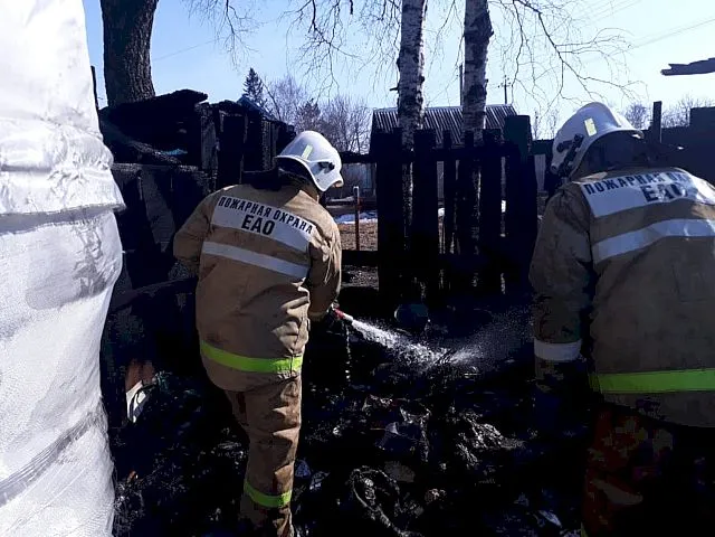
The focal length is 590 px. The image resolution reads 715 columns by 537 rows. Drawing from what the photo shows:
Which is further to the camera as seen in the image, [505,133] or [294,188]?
[505,133]

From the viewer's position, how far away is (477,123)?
7.42 m

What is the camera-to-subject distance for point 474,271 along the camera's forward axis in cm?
638

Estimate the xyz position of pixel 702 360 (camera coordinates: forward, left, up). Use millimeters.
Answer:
(2137, -1239, -331)

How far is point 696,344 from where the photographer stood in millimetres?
2133

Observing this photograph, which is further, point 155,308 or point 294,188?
point 155,308

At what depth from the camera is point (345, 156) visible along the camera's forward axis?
6.51 m

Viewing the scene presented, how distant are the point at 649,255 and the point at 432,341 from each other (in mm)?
3705

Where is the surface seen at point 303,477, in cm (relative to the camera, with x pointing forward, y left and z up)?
(364, 33, -128)

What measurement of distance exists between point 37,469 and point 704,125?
6.75m

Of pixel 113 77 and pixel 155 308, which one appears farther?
pixel 113 77

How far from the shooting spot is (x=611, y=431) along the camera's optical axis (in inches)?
90.4

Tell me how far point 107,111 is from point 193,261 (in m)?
2.41

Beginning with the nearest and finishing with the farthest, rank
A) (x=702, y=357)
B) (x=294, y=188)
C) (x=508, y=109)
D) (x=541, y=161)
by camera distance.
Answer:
(x=702, y=357) → (x=294, y=188) → (x=541, y=161) → (x=508, y=109)

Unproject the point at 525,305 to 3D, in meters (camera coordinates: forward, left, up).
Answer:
(6.26, -1.77, -0.39)

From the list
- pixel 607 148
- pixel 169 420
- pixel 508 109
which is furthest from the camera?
pixel 508 109

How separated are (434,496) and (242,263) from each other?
1.78m

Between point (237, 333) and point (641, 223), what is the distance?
1840mm

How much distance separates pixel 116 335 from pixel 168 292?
69 cm

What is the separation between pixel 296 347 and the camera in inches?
118

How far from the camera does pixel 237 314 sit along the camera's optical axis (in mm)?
2877

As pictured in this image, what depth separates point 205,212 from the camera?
318 centimetres

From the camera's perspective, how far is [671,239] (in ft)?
7.11
